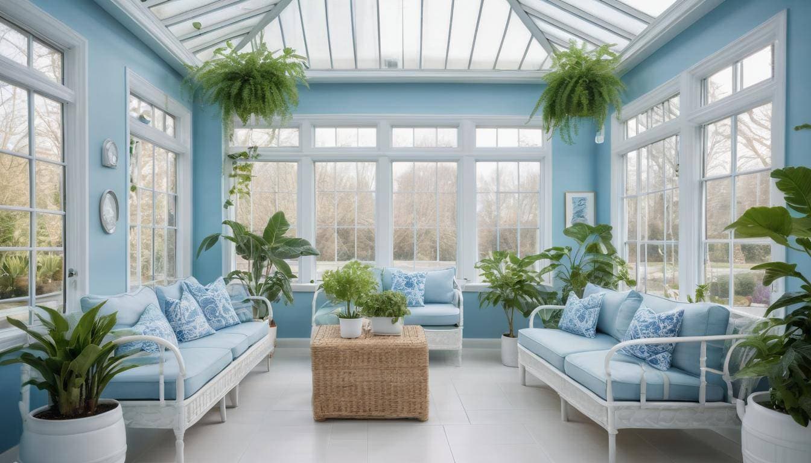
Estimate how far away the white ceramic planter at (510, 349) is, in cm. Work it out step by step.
Opposite edges: (509, 335), (509, 367)
Actual span ≈ 32.5 cm
Span in pixels = 367 − 335 = 32 px
Focal length ≈ 480 px
Depth = focal length × actual span ÷ span in pixels = 480 × 32.5 ÷ 32 = 487.5 cm
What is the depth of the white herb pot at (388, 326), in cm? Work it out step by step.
Opposite edges: (370, 326), (402, 326)
Actual span ≈ 24.6 cm
Span in pixels = 402 − 370 = 32 px
Depth = focal length × actual span ÷ span in pixels = 480 × 24.6 ÷ 32 = 369.0 cm
